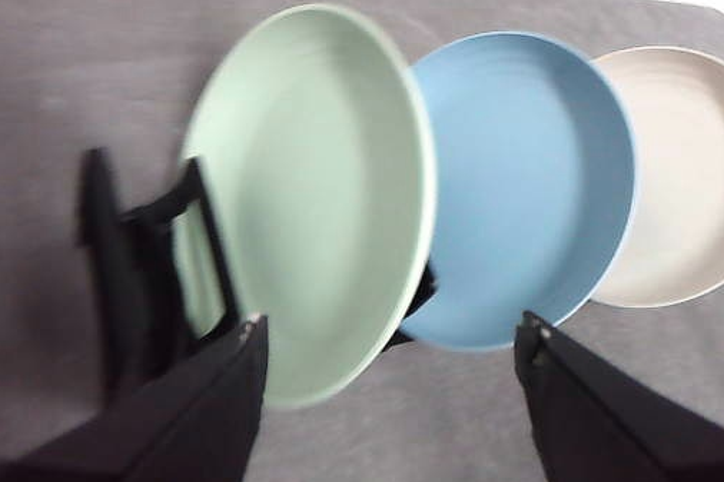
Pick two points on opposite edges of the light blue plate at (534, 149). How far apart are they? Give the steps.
Real size ~ 17.7 cm
Edge pixels: (514, 329), (529, 35)
Size in the image = sqrt((529 - 514)**2 + (329 - 35)**2) = 294 px
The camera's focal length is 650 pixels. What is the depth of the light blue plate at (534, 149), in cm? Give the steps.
Distance = focal length * real size / size in the image = 650 * 17.7 / 294 = 39.1 cm
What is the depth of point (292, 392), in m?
0.30
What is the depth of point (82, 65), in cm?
46.3
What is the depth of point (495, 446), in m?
0.42
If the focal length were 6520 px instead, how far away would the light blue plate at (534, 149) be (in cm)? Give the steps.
Distance = focal length * real size / size in the image = 6520 * 17.7 / 294 = 392.5 cm
